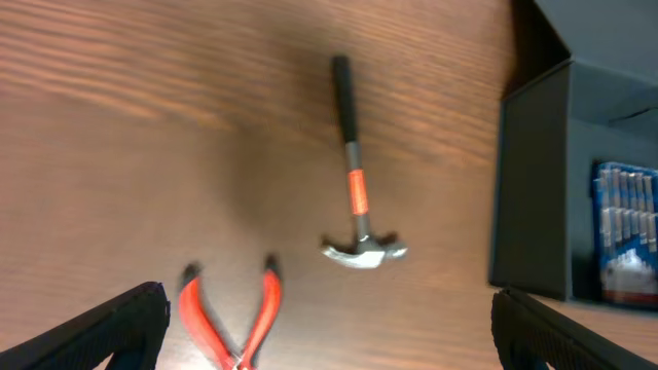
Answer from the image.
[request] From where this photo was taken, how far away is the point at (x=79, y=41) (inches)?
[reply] 10.2 in
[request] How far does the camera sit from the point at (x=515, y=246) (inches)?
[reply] 10.6 in
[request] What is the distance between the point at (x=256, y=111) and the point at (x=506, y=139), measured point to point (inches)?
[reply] 9.0 in
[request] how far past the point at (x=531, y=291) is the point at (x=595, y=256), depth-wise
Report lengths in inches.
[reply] 2.7 in
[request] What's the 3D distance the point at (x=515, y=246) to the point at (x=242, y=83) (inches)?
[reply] 10.3 in
